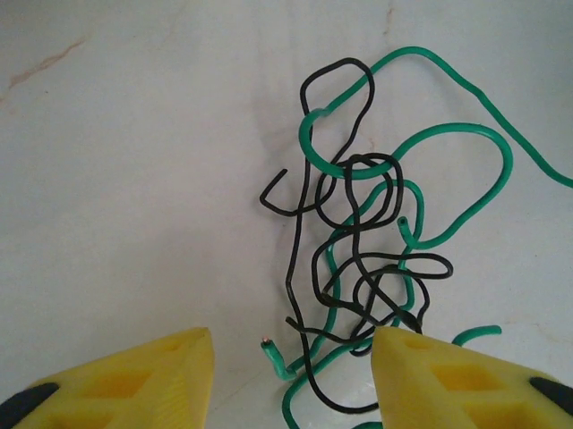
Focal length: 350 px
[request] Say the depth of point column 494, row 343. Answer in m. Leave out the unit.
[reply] 0.148
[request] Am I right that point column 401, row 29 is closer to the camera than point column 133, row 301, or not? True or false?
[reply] false
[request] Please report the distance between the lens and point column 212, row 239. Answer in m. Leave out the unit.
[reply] 0.117
